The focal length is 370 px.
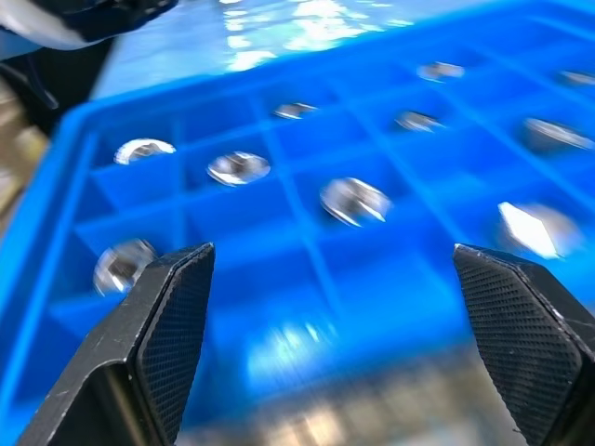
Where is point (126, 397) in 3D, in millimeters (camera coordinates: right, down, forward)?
(-27, 29, 60)

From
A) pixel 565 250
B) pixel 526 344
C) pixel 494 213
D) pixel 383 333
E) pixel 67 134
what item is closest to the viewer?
pixel 526 344

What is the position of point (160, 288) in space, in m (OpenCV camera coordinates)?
(-0.026, 0.013, 0.073)

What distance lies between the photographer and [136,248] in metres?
0.16

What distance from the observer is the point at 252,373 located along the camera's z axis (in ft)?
0.36

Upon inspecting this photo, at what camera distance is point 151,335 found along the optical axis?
0.208 feet

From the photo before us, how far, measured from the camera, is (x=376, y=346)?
0.10 m

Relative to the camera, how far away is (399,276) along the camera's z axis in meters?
0.15

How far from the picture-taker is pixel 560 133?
170 mm

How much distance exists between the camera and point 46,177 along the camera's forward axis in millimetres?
182

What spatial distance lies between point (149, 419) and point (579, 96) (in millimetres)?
234

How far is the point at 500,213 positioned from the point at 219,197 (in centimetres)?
12.2

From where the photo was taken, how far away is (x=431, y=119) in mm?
198

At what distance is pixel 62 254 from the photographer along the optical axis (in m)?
0.16

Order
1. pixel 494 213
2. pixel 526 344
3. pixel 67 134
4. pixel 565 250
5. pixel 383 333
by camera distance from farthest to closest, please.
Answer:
pixel 67 134, pixel 494 213, pixel 565 250, pixel 383 333, pixel 526 344

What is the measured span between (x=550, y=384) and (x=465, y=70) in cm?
23.7

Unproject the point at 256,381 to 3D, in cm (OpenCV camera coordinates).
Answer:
(-0.9, 4.2, 9.8)

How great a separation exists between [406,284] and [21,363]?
0.449ft

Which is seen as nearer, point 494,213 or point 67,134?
point 494,213

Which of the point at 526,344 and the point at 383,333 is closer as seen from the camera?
the point at 526,344

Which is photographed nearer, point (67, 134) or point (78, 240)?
point (78, 240)

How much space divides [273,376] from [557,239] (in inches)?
4.31
